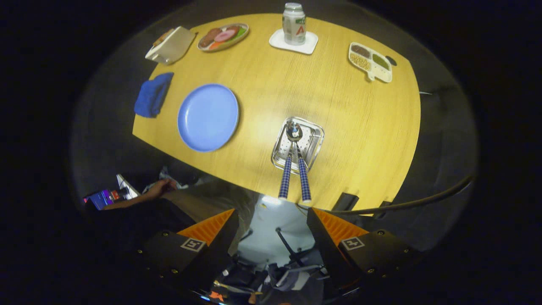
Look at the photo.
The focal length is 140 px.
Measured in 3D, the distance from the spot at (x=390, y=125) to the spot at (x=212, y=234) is 45.8cm.
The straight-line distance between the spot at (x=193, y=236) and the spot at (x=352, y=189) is 37.3cm.
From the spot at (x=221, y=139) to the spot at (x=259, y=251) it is 156.0cm.
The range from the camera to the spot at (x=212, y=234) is 8.7cm.
